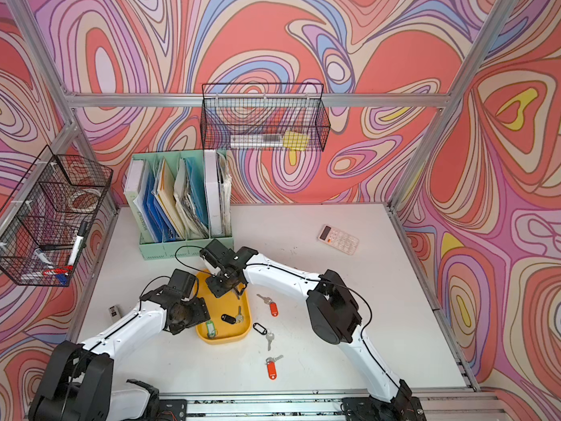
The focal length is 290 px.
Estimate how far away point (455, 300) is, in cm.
91.6
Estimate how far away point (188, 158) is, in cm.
103.3
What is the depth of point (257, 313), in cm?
94.2
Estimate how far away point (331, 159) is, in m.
1.115
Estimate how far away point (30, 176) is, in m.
0.774
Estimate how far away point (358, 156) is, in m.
1.098
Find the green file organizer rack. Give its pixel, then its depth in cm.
(179, 202), 93.7 cm
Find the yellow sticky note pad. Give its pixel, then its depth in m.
(292, 140), 0.931 m
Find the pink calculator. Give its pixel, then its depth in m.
(338, 239), 1.098 m
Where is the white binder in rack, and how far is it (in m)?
(212, 193), 0.954 m
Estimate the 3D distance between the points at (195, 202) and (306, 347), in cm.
57.8
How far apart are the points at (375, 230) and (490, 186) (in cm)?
39.7
